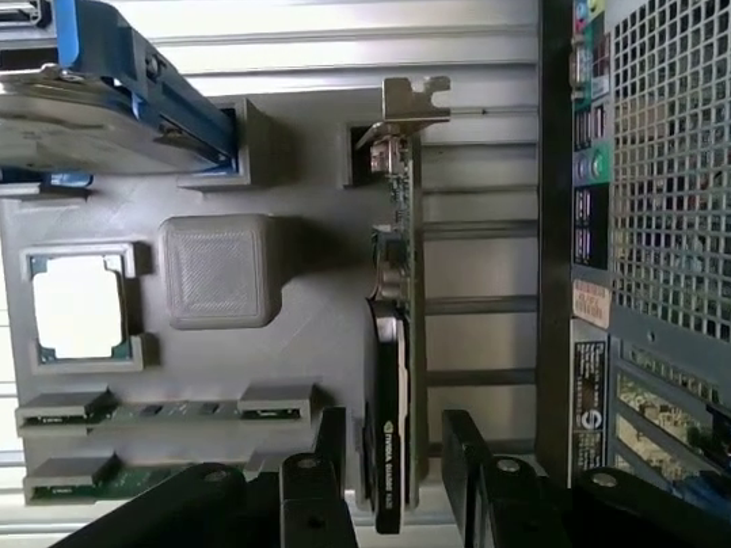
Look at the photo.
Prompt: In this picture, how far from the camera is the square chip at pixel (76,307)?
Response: Somewhere near 258 millimetres.

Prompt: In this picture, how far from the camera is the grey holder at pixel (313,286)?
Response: Somewhere near 274 millimetres.

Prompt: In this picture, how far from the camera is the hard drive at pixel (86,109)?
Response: Somewhere near 134 millimetres.

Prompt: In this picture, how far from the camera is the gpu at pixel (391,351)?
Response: Somewhere near 201 millimetres.

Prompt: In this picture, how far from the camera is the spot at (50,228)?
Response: Somewhere near 269 millimetres.

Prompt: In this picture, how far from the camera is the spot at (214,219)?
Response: Somewhere near 133 millimetres.

